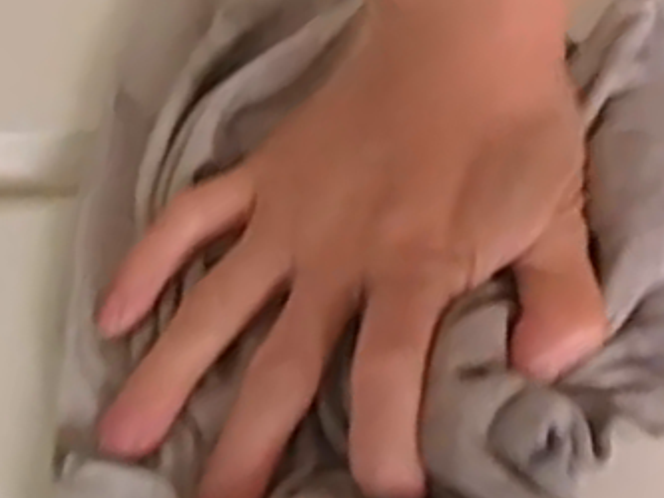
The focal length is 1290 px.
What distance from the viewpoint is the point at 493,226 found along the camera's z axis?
1.081 feet

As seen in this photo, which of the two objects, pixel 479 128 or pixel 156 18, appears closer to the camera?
pixel 479 128

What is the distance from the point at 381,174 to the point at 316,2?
8.6 centimetres

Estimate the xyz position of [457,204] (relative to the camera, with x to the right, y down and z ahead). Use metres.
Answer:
(0.032, -0.011, 0.329)

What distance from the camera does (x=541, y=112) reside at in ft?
1.114

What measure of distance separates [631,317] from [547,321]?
2.7 centimetres

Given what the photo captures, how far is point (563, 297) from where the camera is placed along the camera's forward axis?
327 millimetres

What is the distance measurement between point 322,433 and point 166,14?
14.6cm

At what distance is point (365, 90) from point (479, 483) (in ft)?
0.350

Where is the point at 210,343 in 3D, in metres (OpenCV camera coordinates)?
(-0.031, 0.024, 0.324)

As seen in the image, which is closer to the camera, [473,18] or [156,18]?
[473,18]

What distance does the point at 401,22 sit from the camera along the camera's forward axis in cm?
33.6

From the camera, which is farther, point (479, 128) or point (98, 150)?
point (98, 150)

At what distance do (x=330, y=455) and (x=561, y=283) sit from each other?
2.87 inches

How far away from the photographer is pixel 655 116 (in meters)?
0.374

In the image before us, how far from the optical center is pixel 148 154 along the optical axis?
0.358m

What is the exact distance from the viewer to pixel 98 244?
0.349 metres

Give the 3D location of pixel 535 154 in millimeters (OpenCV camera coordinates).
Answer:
(52, -24, 337)

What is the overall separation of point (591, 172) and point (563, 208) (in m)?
0.022

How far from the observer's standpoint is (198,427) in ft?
1.046

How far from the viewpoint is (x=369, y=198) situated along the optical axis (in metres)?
0.329
